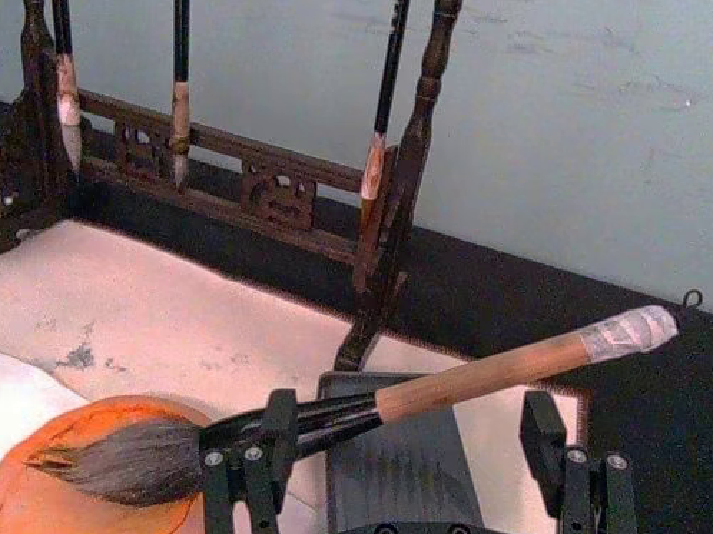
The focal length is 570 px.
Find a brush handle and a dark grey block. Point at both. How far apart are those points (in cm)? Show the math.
Brush handle: at (637, 329), depth: about 20.6 cm
Dark grey block: at (403, 471), depth: about 22.3 cm
Difference across the image: about 10.4 cm
Depth difference = 22.3 - 20.6 = 1.7 cm
Distance = sqrt(difference across the image^2 + depth difference^2) = sqrt(10.4^2 + 1.7^2) = 10.5 cm
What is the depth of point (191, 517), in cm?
22.7
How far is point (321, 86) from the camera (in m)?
0.482
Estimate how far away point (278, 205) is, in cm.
34.8
